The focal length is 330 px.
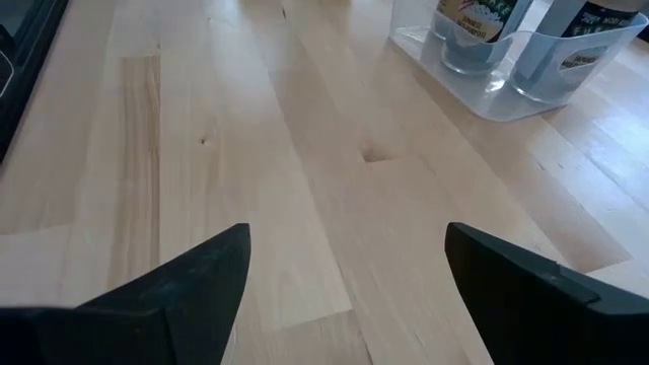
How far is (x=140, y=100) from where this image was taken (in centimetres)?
27.6

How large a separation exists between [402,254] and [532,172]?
137 mm

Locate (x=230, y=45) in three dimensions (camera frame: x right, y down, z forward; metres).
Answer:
(-0.099, -0.147, 0.346)

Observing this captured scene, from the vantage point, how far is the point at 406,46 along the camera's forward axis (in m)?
0.371

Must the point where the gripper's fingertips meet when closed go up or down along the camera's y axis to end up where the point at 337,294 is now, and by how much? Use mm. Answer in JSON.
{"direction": "down", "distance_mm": 43}

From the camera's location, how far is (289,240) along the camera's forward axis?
0.664 feet

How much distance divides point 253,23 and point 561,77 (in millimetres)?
319

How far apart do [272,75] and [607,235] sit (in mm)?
294

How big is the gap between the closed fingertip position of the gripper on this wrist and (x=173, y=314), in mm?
64

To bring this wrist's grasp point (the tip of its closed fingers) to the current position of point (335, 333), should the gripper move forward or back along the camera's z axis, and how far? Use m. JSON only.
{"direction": "forward", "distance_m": 0.061}

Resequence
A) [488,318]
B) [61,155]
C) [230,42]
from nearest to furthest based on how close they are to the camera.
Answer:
1. [488,318]
2. [61,155]
3. [230,42]

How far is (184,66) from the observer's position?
314 millimetres

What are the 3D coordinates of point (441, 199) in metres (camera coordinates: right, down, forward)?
(0.082, 0.010, 0.232)

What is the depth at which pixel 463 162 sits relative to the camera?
0.257 metres

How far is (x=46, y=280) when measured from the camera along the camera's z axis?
17.6 centimetres

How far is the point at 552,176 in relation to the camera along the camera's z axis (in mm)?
254

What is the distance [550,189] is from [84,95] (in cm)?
38.1

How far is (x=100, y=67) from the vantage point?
0.992 ft

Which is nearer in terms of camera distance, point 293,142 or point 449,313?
point 449,313

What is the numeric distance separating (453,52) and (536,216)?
0.187 m

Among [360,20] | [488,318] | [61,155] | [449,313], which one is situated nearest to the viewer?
[488,318]

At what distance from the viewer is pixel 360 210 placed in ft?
0.723

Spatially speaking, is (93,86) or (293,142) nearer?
(293,142)

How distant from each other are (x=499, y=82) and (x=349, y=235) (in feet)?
0.812

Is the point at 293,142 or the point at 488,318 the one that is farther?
the point at 293,142

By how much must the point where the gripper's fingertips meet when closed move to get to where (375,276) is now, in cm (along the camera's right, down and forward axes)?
(1.9, 3.5, 8.2)

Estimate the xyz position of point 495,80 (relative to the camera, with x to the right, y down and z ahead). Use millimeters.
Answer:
(175, -107, 337)
